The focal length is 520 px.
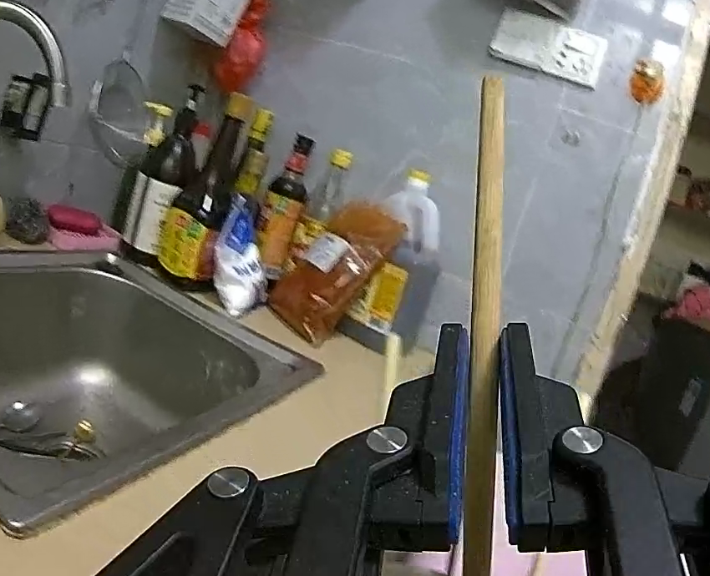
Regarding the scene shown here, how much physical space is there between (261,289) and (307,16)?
0.477m

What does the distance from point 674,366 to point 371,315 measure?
0.980m

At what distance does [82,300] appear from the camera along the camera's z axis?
23.72 inches

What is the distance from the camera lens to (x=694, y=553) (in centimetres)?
6.1

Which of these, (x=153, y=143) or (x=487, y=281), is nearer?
(x=487, y=281)

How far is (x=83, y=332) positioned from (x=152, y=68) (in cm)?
40.0

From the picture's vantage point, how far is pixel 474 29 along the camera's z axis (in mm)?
708

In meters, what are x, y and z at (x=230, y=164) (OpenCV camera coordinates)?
(-0.172, -0.158, 0.666)

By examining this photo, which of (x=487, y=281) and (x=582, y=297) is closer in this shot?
(x=487, y=281)

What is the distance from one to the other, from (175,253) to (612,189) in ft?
2.036

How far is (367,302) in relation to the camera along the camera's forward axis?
2.290 feet

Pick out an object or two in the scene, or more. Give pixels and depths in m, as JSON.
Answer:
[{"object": "long wooden handle", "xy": [489, 229], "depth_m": 0.139}, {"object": "sink", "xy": [58, 355], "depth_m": 0.575}]

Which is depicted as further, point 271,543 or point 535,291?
point 535,291

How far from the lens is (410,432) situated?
0.090 meters

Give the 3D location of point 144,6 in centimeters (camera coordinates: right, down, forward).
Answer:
(-33.3, -38.4, 62.6)

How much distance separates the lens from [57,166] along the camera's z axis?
0.623 metres

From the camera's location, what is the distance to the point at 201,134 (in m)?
0.714

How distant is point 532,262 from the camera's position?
2.348 feet
